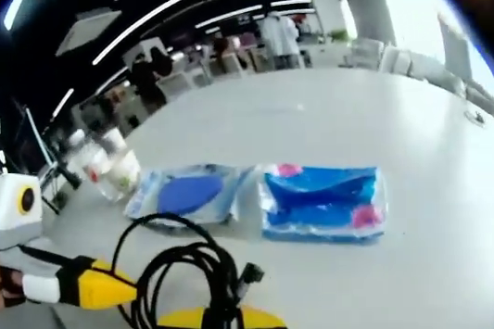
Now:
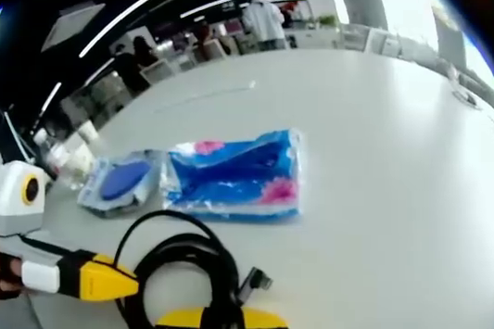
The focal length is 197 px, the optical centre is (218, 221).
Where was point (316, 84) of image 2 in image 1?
[357, 112]
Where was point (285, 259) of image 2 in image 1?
[377, 271]
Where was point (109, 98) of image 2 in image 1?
[122, 108]
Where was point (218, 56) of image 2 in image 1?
[234, 70]
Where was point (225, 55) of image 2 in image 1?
[241, 69]
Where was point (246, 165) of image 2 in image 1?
[339, 192]
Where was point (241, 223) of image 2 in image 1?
[339, 243]
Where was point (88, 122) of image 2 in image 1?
[114, 130]
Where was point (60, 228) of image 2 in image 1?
[100, 241]
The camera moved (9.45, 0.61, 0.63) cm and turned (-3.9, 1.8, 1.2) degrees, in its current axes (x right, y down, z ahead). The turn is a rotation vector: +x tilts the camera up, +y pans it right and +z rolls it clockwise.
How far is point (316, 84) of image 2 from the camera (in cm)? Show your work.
Match in image 1: (357, 112)
Lens distortion: too large to triangulate
Depth ≈ 28.4 cm
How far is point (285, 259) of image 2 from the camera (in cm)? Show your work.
Match in image 1: (377, 271)
Lens distortion: too large to triangulate
Depth ≈ 13.3 cm
